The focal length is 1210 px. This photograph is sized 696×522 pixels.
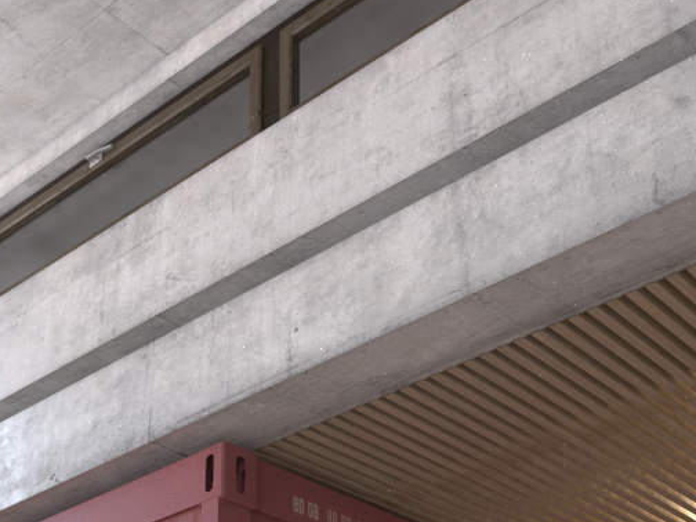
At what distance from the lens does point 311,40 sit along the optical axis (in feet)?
16.9

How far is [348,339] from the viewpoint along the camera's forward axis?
4105 mm

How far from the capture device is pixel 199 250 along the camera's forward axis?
493 centimetres

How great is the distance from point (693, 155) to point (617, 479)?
2002 millimetres

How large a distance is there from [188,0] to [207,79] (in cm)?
32

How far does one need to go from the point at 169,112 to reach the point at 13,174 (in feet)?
3.63

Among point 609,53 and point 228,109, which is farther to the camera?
point 228,109

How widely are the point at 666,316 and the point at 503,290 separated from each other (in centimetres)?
58

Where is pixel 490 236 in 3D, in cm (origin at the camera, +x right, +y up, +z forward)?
(45, 7, 384)

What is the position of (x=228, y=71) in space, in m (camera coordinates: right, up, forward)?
(-0.49, 0.77, 5.44)

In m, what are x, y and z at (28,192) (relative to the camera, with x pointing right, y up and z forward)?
(-1.55, 0.31, 6.29)

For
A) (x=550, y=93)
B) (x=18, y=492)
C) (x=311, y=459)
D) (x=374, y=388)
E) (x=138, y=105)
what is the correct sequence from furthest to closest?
(x=138, y=105), (x=18, y=492), (x=311, y=459), (x=374, y=388), (x=550, y=93)

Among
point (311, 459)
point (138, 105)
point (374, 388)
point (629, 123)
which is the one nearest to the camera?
point (629, 123)

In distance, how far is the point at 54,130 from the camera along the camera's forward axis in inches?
241

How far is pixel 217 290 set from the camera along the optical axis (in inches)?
190

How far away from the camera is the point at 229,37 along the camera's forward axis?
17.8ft

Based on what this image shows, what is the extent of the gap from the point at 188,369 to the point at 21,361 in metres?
1.23

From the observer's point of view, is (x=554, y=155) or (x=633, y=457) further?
(x=633, y=457)

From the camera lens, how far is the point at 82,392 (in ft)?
16.8

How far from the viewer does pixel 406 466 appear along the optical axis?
4871mm

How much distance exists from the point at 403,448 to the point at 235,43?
188cm

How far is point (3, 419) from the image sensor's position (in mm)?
5712
